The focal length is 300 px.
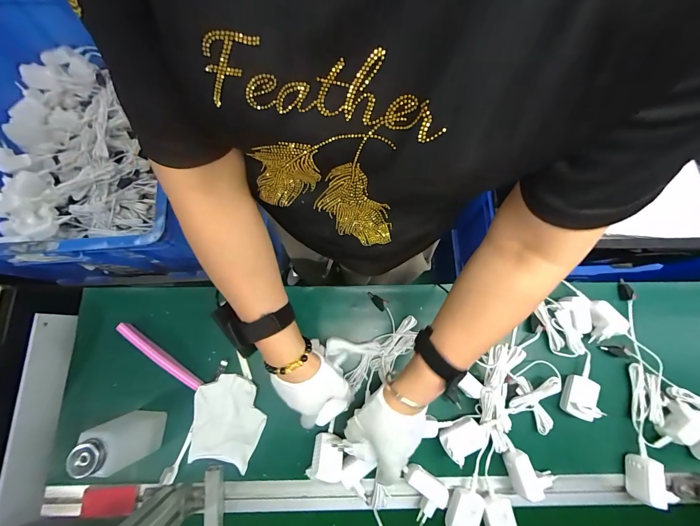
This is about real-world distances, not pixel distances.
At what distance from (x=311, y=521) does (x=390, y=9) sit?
61.6cm

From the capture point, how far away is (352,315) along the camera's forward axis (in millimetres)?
511

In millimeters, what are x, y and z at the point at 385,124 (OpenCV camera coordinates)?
(21, -83, 179)

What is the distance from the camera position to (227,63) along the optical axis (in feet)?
0.566

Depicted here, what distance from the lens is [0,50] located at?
22.32 inches

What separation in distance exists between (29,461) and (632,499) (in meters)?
0.961

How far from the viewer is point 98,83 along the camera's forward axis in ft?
2.075

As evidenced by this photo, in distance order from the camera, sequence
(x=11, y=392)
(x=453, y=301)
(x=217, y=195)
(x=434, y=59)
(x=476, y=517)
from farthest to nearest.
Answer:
(x=11, y=392)
(x=476, y=517)
(x=453, y=301)
(x=217, y=195)
(x=434, y=59)

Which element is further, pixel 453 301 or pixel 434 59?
pixel 453 301

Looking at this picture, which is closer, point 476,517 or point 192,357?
point 476,517

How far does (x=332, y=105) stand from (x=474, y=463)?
0.512 metres

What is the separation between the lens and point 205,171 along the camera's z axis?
0.285m

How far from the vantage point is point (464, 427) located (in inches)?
17.58

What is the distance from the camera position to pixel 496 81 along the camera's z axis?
0.145 meters

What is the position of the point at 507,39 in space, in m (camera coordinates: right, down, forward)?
(0.070, -0.100, 0.133)

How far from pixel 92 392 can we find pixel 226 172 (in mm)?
441

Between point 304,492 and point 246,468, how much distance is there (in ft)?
0.310

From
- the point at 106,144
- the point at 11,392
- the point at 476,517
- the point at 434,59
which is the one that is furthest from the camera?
the point at 106,144

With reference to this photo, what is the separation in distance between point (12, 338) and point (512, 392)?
2.616 feet

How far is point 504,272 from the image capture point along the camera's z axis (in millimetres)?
290

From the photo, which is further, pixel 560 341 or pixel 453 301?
pixel 560 341

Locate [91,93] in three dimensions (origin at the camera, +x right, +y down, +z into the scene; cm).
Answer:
(-55.4, -36.2, 63.8)

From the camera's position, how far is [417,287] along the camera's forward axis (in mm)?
532
